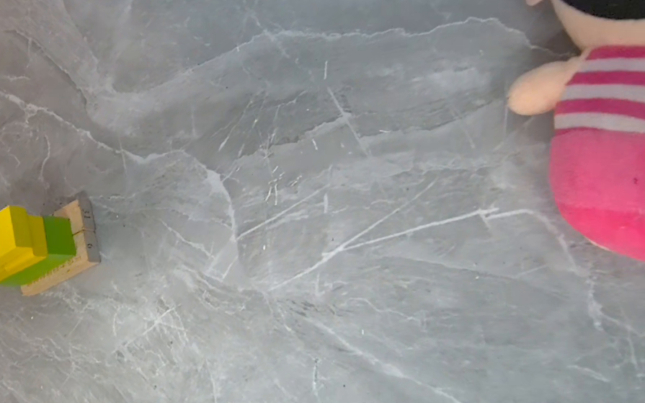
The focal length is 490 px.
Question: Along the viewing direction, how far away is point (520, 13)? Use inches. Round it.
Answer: 12

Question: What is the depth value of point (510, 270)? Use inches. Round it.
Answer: 11

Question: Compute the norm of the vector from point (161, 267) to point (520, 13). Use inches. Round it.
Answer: 11

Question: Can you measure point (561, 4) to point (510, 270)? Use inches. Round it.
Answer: 5

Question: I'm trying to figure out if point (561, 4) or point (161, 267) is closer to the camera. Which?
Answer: point (561, 4)

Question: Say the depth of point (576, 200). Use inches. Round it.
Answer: 9

